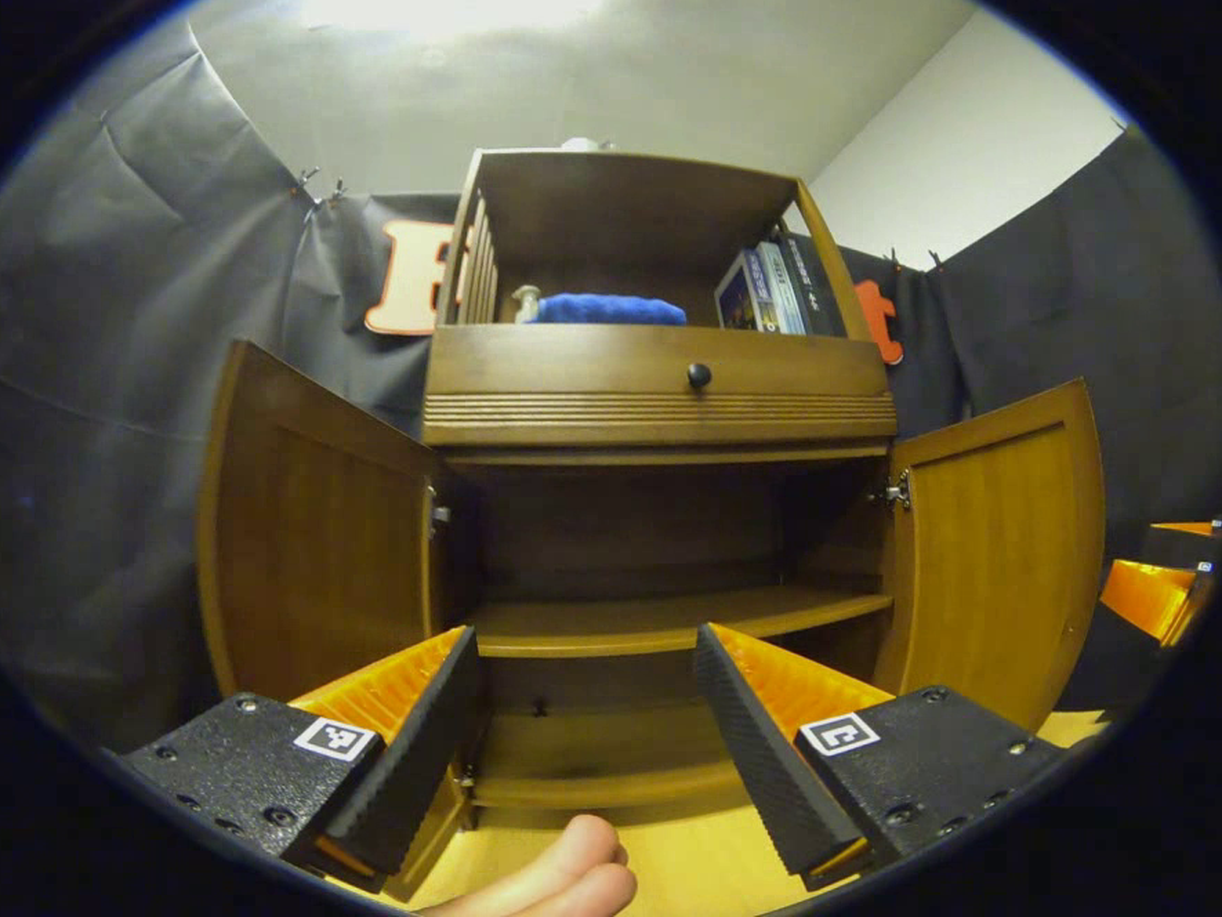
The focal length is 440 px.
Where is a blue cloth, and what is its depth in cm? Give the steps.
Position in the image: (570, 307)
Edge pixels: (539, 308), (683, 311)
Size in pixels = √((683 − 539)² + (311 − 308)²) = 144 px
True size ≈ 17.1 cm
Distance from the camera = focal length × true size / size in pixels = 440 × 17.1 / 144 = 52.3 cm
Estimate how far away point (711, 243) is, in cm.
77.4
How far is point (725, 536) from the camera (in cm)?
70.3
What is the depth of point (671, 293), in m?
0.827
